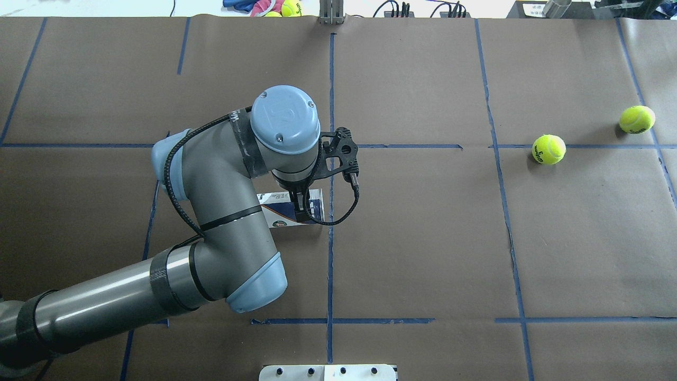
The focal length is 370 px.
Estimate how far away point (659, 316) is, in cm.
76.6
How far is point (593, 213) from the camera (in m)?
0.84
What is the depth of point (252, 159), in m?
0.43
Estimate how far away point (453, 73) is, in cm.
97.7
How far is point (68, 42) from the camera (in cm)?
99.9
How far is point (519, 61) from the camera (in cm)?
98.6
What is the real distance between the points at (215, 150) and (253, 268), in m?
0.14
